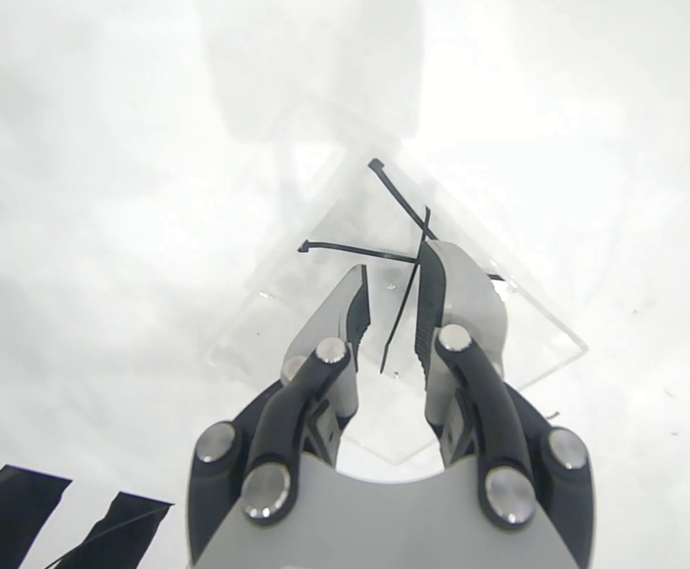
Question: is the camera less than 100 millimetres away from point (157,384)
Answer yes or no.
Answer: no

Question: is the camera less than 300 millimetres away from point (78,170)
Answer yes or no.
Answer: yes

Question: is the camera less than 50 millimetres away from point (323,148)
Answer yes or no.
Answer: no

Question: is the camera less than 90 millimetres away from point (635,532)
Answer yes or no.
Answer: no

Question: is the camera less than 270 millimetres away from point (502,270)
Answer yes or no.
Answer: yes

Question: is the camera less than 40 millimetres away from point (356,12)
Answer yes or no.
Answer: no

